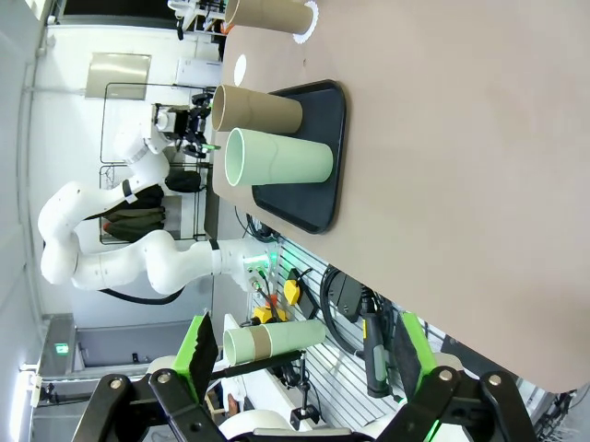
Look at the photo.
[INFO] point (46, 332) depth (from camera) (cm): 354.0
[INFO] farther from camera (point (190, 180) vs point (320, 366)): point (190, 180)
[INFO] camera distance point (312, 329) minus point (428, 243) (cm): 44.4
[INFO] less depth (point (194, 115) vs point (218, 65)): point (194, 115)
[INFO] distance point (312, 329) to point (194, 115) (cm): 59.5
